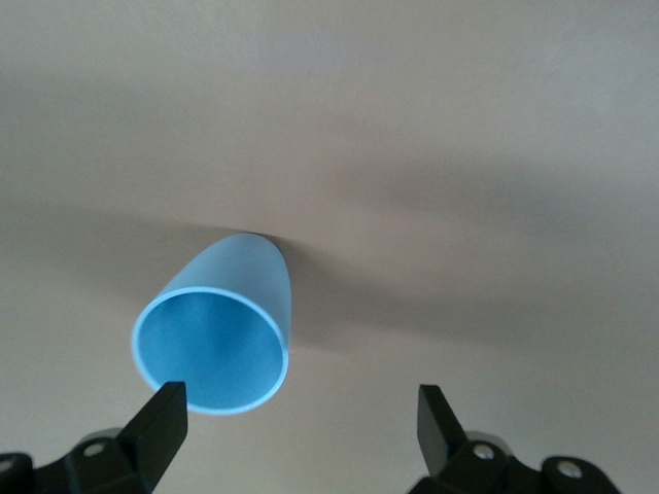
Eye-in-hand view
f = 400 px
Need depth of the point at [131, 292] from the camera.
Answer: 308 mm
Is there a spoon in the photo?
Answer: No, there is no spoon in view.
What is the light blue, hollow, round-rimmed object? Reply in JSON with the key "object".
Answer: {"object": "cup"}
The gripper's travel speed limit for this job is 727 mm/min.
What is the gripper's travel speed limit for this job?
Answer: 727 mm/min
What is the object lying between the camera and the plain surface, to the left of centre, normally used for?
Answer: Holding drinks
